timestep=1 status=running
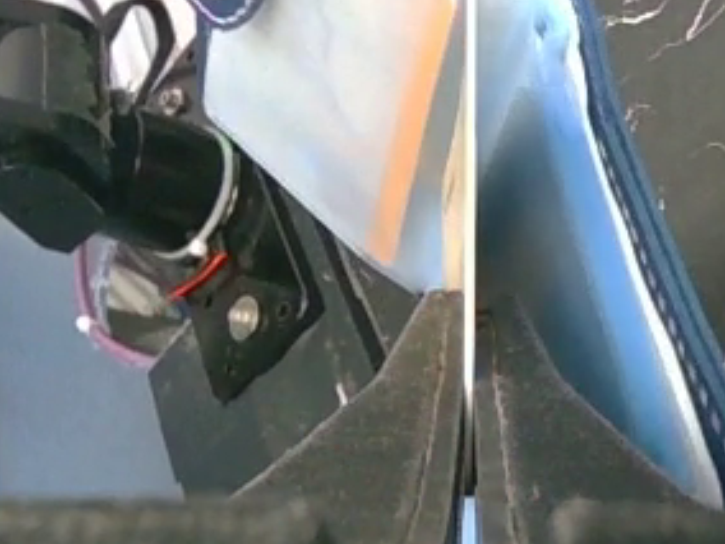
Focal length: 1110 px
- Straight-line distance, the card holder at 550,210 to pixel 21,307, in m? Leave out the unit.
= 0.582
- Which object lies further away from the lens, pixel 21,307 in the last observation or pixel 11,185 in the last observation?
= pixel 21,307 in the last observation
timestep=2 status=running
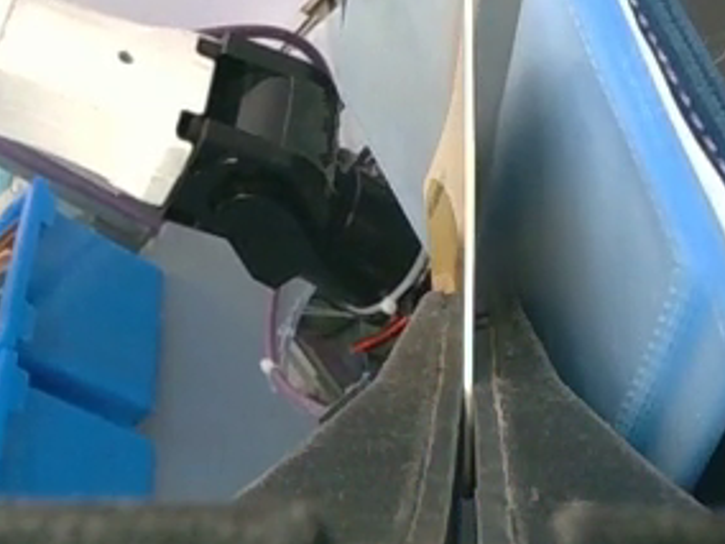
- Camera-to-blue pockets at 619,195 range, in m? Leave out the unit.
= 0.114
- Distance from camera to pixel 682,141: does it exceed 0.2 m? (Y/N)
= N
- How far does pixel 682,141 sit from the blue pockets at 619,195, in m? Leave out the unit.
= 0.010
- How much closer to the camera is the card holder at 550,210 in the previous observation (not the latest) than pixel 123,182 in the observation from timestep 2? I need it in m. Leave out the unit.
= 0.341
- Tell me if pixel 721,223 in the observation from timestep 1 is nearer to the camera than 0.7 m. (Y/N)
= Y
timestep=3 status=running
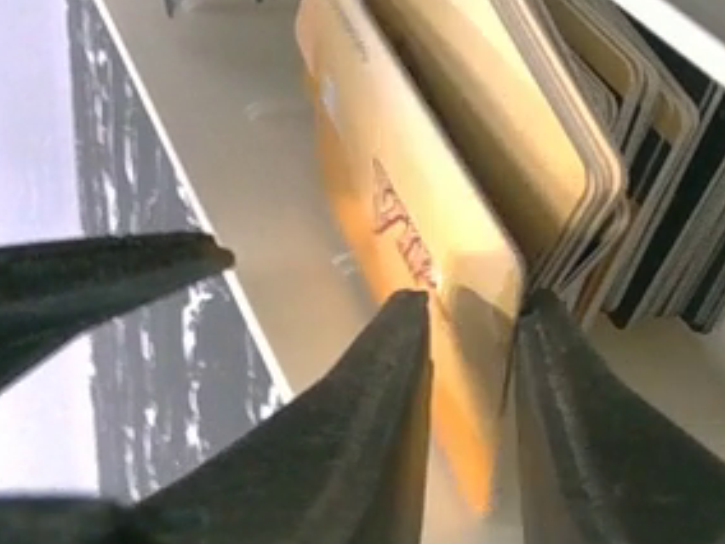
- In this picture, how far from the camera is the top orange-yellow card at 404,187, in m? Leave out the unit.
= 0.172
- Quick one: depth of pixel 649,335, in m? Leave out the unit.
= 0.201
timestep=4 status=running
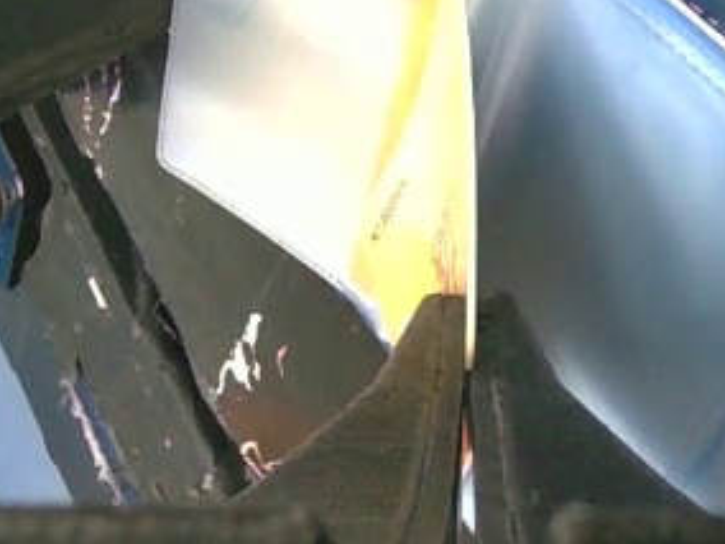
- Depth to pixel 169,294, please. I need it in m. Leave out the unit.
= 0.305
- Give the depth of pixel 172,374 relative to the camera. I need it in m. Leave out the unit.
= 0.335
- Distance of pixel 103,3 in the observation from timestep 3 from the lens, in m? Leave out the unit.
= 0.284
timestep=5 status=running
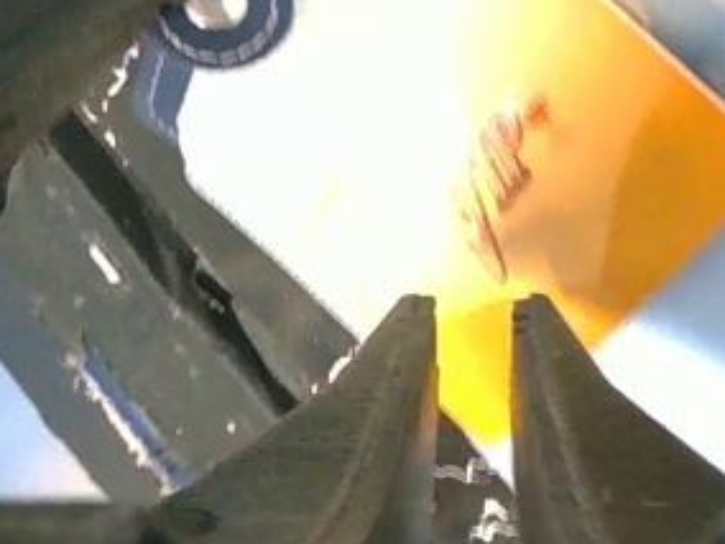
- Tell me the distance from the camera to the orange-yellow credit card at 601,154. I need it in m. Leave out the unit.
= 0.140
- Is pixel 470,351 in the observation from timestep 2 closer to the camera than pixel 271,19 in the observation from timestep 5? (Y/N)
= Y
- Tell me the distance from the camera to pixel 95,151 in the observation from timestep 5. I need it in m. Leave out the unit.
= 0.289
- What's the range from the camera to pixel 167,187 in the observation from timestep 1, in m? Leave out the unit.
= 0.502
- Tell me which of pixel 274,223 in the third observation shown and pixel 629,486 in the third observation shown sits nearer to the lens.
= pixel 629,486 in the third observation shown
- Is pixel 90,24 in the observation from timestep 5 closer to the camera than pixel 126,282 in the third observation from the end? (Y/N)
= Y
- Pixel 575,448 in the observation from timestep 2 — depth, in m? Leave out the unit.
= 0.090
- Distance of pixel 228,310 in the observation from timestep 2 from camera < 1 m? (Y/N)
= Y
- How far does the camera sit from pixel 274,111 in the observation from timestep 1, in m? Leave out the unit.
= 0.214
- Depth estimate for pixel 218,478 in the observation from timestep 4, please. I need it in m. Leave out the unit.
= 0.325
